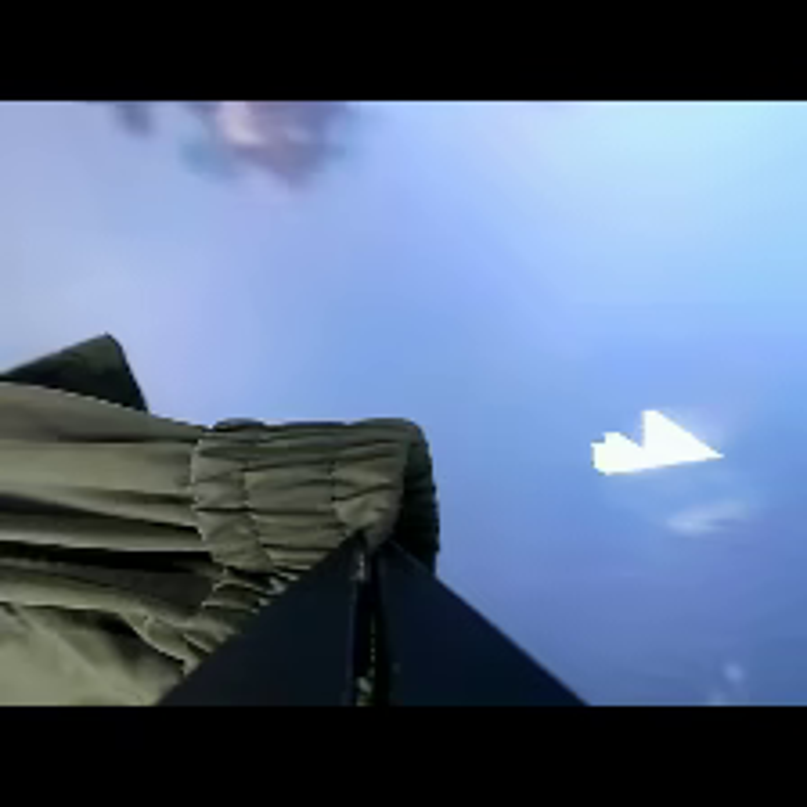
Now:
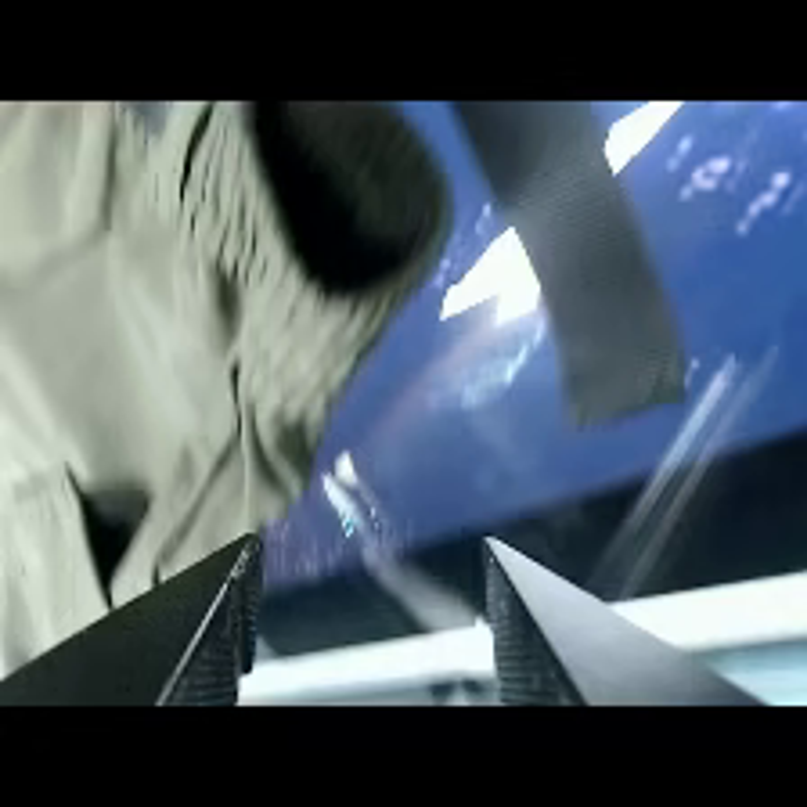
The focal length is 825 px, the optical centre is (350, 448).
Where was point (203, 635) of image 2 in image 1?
on the gripper
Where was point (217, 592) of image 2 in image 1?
on the gripper
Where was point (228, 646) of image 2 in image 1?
on the gripper
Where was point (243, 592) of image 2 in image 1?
on the gripper
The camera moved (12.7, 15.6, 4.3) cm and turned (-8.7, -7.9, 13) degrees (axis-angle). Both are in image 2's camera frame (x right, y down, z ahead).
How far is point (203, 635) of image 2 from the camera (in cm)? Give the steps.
In image 1: it moves with the camera, so can't triangulate
Estimated depth ≈ 12.6 cm
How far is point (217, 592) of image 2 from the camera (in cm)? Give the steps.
In image 1: it moves with the camera, so can't triangulate
Estimated depth ≈ 13.3 cm
